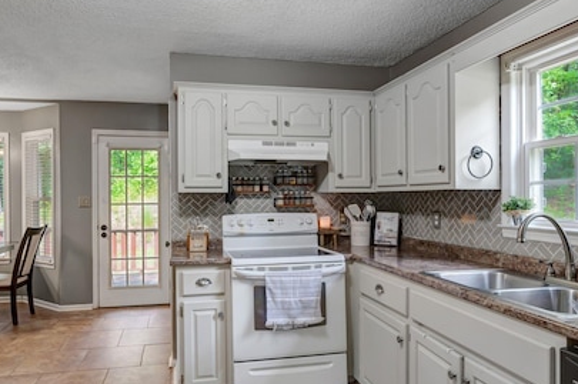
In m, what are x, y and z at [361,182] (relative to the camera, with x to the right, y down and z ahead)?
(0.56, -0.08, 3.39)

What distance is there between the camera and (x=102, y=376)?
3.07 m

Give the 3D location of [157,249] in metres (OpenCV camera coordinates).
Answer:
(-1.62, 0.70, 5.12)

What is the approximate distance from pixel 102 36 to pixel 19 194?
126 inches

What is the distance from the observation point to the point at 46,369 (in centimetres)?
318

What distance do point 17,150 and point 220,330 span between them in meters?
4.07

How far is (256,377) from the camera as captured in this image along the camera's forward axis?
8.86ft

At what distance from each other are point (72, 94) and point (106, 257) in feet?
6.27

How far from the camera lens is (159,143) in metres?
5.09

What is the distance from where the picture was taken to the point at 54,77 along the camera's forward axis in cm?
394

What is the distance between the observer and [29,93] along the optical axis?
14.6 ft

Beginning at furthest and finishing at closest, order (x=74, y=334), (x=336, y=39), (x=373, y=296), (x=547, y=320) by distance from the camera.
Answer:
(x=74, y=334)
(x=336, y=39)
(x=373, y=296)
(x=547, y=320)

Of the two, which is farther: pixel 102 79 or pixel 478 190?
pixel 102 79

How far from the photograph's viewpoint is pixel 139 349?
3633mm

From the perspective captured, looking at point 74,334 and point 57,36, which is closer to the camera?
point 57,36

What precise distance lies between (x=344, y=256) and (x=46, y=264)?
393 centimetres

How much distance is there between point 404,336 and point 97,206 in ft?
13.0

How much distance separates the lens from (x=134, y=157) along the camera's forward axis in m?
5.06

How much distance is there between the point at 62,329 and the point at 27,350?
0.61 metres

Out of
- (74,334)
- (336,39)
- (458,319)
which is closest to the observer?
(458,319)

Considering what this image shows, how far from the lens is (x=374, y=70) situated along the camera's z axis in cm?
375

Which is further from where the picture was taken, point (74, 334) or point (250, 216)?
point (74, 334)

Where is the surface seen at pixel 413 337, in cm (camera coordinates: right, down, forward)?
(62, 73, 219)
